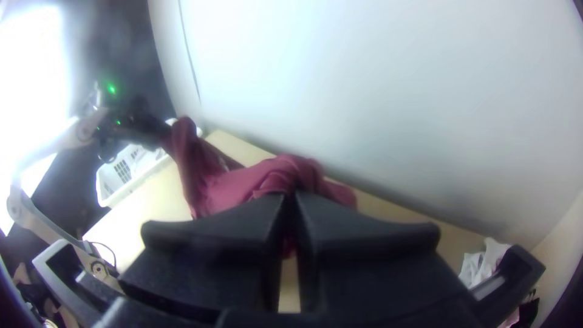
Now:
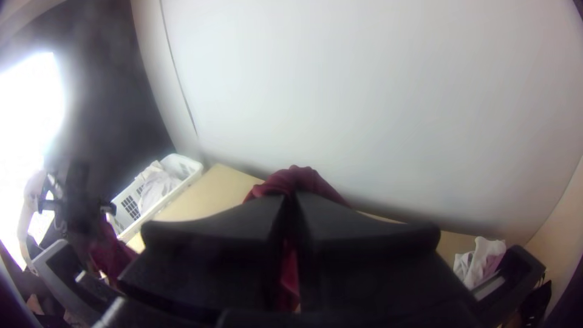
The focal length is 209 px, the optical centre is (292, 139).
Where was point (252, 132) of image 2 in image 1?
[257, 97]
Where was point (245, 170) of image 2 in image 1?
[245, 139]
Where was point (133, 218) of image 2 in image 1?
[123, 182]
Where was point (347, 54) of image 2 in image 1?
[371, 18]
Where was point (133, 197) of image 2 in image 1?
[127, 162]
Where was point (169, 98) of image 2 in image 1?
[173, 61]
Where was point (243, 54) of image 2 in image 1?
[255, 13]
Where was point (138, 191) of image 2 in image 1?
[133, 155]
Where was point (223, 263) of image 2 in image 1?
on the gripper
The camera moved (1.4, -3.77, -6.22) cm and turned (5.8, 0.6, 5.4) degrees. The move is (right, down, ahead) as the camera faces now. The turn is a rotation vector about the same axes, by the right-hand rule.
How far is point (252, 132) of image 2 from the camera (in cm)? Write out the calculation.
Match in image 1: (257, 97)
Lens distortion: small
With the camera's turn undone = (257, 97) rotated by (-5.8, -0.6, -5.4) degrees = (252, 122)
Parallax in y = 122 − 132 = -10 px
Pixels from centre = 122 − 139 = -17 px
Depth = (focal length × move down − pixels from centre × move ahead) / parallax = (209 × (-3.77) − (-17) × (-6.22)) / (-10) = (-787.93 − 105.74) / (-10) = -893.67 / (-10) = 89.4 cm
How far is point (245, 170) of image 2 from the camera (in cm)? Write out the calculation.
Match in image 1: (245, 139)
Lens distortion: small
With the camera's turn undone = (245, 139) rotated by (-5.8, -0.6, -5.4) degrees = (244, 165)
Parallax in y = 165 − 170 = -5 px, too small to triangulate
Estimated depth ≈ 107.8 cm
